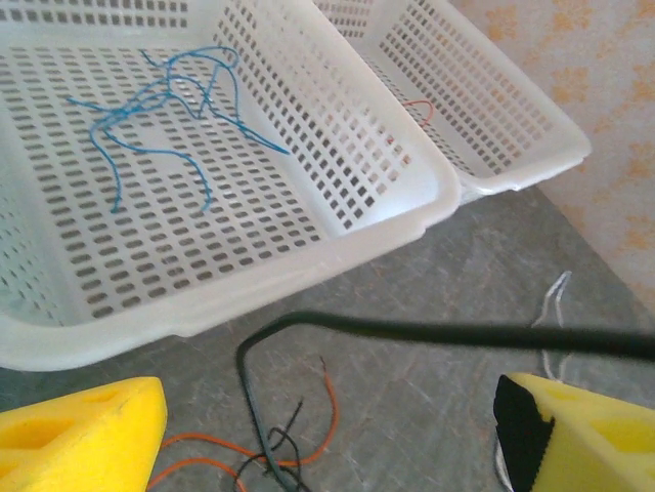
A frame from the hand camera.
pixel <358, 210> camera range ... 31.2 cm.
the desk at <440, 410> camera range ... 29.0 cm.
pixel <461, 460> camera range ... 27.4 cm.
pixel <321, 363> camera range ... 27.4 cm.
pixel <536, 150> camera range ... 44.8 cm.
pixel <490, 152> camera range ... 48.5 cm.
